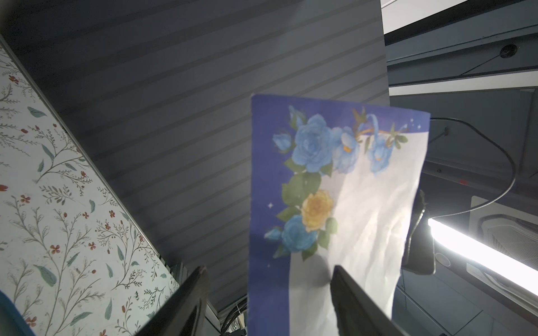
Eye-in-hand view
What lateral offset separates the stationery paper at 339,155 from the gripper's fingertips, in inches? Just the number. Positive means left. -1.3
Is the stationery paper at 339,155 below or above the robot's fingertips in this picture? above
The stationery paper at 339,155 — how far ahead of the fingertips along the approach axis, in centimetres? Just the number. 1.8
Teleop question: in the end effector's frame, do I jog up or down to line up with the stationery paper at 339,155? up
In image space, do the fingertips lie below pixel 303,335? no
